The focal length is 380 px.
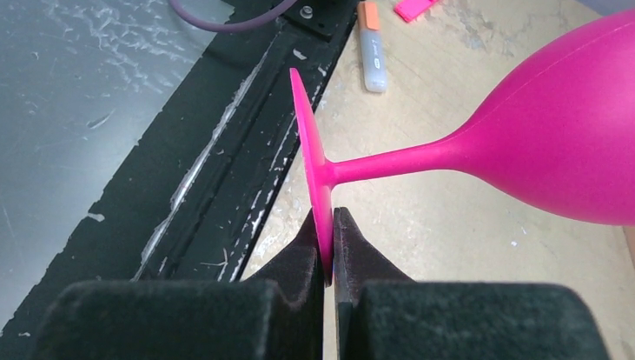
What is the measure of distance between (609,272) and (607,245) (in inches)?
1.24

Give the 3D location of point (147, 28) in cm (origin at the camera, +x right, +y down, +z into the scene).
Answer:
(-15.0, -13.4, 33.6)

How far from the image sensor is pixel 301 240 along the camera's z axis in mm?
106

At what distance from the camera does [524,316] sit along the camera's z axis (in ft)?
0.10

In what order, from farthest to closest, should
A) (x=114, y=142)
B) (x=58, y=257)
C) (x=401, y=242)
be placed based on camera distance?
(x=401, y=242)
(x=114, y=142)
(x=58, y=257)

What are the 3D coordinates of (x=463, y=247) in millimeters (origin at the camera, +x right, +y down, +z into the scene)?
(136, 63, 346)

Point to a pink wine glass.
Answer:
[602, 134]

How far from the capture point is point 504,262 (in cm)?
35.3

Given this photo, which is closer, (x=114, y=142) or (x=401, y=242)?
(x=114, y=142)

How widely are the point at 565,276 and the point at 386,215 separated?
0.20 m

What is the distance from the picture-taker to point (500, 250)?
1.170 feet

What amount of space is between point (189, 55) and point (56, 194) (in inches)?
6.12

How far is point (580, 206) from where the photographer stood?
0.388 feet

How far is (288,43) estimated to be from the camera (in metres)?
0.38

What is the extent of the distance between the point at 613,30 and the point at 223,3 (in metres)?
0.34

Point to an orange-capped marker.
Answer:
[373, 47]

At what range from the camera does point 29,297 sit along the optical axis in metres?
0.24

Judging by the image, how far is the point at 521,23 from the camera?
20.61 inches

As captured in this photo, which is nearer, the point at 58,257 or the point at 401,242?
the point at 58,257
